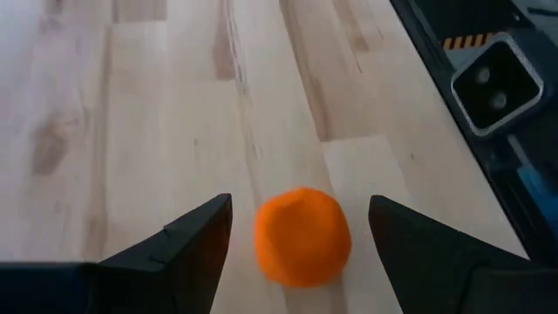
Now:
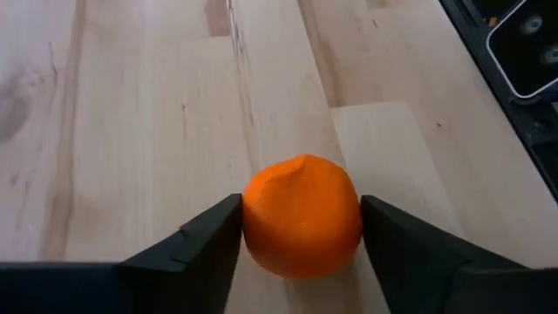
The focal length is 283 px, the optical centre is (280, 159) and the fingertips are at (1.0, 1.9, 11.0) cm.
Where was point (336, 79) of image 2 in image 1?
[325, 116]
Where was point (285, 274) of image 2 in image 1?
[286, 284]
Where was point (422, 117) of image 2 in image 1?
[398, 149]
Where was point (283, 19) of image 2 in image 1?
[280, 63]
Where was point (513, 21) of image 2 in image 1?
[470, 71]
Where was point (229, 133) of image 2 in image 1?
[235, 164]
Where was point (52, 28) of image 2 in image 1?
[82, 73]
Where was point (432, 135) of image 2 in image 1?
[406, 164]
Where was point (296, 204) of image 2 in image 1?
[296, 230]
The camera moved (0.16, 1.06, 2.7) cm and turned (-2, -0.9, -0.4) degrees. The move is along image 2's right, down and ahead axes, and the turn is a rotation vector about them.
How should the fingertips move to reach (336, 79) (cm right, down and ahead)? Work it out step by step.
In image 1: (325, 116)
Lens distortion: small
Corrected for the turn = (325, 116) rotated by (2, 0.9, 0.4) degrees = (330, 106)
Disparity in y = 106 - 79 = 27 px
Pixels from centre = 106 - 159 = -53 px
Depth = (focal length * move down - pixels from centre * move ahead) / disparity = (283 * 1.06 - (-53) * 2.7) / 27 = (299.98 - (-143.1)) / 27 = 443.08 / 27 = 16.4 cm
Right of the camera = (x - centre x) * depth / focal length = (336 - 280) * 16.4 / 283 = 3.2 cm
Down from the camera = (y - centre y) * depth / focal length = (79 - 159) * 16.4 / 283 = -4.6 cm
Offset = (right, down, depth) - fingertips = (3.2, -4.6, 16.4) - (1.0, 1.9, 11.0) = (2.2, -6.5, 5.4) cm
Is that point where the fingertips would close? no
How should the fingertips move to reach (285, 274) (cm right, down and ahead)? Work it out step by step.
In image 1: (286, 284)
Lens distortion: small
Corrected for the turn = (286, 284) rotated by (2, 0.9, 0.4) degrees = (290, 272)
Disparity in x = 290 - 285 = 5 px, too small to triangulate
Estimated depth ≈ 9.1 cm
Right of the camera = (x - centre x) * depth / focal length = (285 - 280) * 9.1 / 283 = 0.2 cm
Down from the camera = (y - centre y) * depth / focal length = (274 - 159) * 9.1 / 283 = 3.7 cm
Offset = (right, down, depth) - fingertips = (0.2, 3.7, 9.1) - (1.0, 1.9, 11.0) = (-0.8, 1.8, -1.9) cm
Is that point where the fingertips would close? maybe
